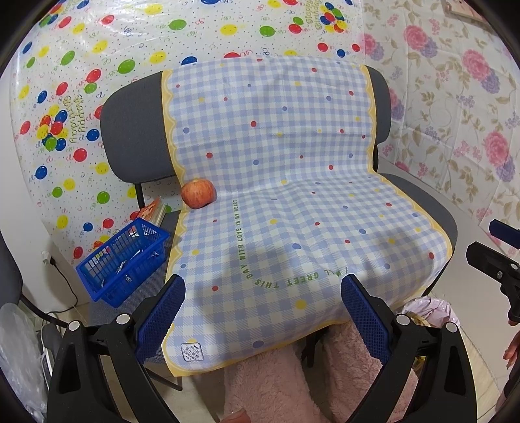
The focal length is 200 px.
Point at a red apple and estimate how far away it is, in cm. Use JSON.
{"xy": [198, 193], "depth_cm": 44.0}
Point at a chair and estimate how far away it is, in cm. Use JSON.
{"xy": [133, 137], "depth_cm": 38.2}
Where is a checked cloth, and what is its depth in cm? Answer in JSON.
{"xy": [292, 195], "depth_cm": 45.9}
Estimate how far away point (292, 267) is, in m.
0.29
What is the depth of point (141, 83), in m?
0.34
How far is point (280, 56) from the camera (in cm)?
39.1
